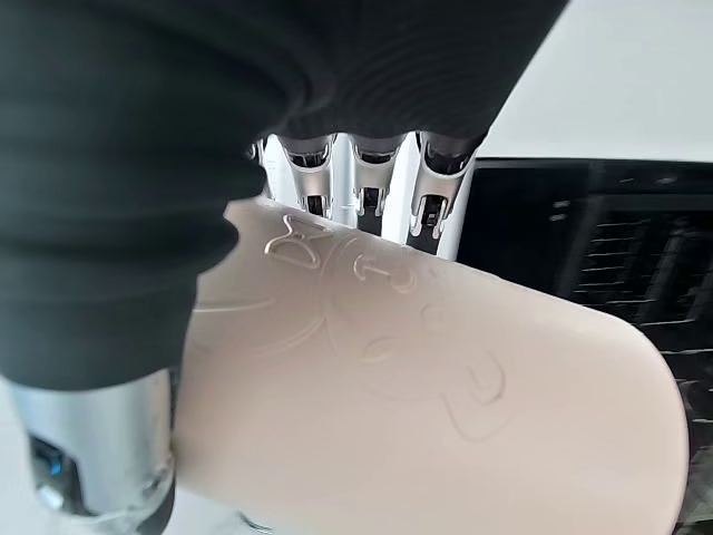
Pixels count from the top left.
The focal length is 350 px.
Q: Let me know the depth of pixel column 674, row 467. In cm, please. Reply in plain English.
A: The camera sees pixel column 674, row 467 at a depth of 8.5 centimetres.
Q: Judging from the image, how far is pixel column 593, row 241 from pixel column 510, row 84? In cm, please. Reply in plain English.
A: The estimated distance from pixel column 510, row 84 to pixel column 593, row 241 is 24.9 centimetres.
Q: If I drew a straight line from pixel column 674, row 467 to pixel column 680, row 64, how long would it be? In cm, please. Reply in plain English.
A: The distance of pixel column 674, row 467 from pixel column 680, row 64 is about 25.5 centimetres.
